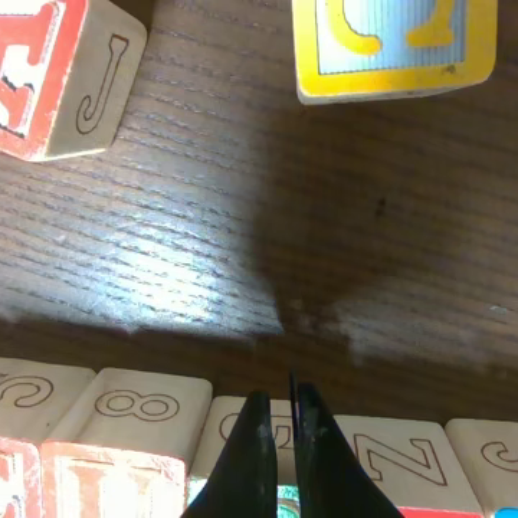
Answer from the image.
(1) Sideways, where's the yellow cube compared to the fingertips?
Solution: Right: 17 millimeters.
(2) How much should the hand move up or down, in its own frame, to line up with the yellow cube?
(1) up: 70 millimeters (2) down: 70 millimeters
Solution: (1) up: 70 millimeters
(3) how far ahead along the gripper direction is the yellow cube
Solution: 6 millimeters.
